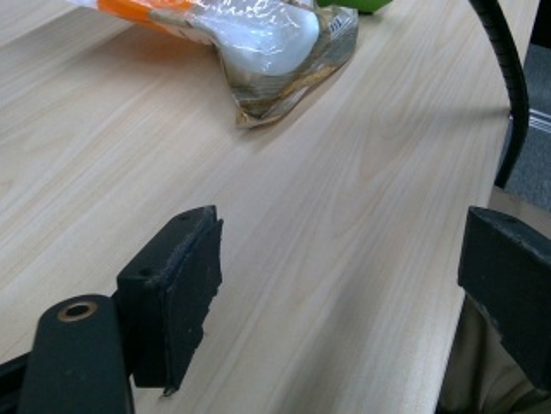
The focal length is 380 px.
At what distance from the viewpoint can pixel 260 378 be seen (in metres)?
0.154

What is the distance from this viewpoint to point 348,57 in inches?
10.84

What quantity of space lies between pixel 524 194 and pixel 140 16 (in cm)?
104.3

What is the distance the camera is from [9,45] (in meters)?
0.289

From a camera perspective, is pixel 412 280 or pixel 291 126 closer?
pixel 412 280

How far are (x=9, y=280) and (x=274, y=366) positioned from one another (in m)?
0.128

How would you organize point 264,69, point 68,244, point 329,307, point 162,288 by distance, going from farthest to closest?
1. point 264,69
2. point 68,244
3. point 329,307
4. point 162,288

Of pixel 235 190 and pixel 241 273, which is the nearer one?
pixel 241 273

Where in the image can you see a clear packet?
(276, 43)

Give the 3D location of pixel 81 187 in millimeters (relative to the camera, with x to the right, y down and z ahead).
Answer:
(-105, -11, 212)

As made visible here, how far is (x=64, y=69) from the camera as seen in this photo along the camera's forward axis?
27.2cm

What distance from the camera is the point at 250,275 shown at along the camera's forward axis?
0.180 m

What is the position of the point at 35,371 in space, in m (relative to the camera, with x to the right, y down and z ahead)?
(-0.033, 0.023, 0.054)

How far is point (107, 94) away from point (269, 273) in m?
0.170

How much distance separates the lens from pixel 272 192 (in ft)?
0.683

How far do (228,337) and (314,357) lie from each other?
0.125ft

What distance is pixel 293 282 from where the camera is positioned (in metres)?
0.178

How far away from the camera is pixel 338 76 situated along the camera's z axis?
26.6 centimetres
